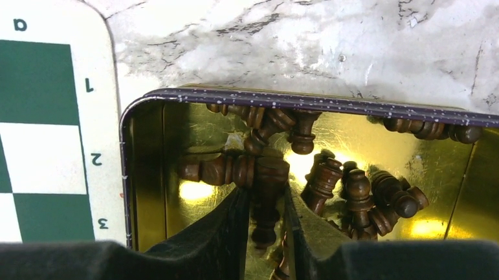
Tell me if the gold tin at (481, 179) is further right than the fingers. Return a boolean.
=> true
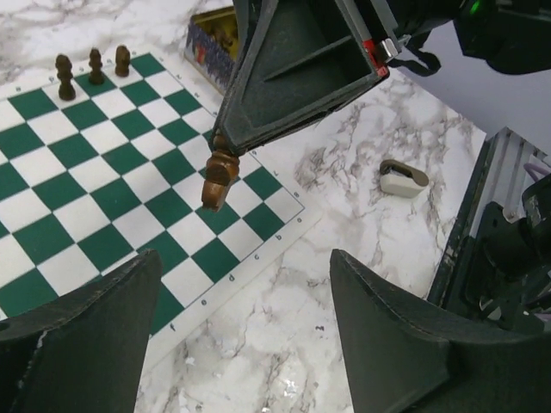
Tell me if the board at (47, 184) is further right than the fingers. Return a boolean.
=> false
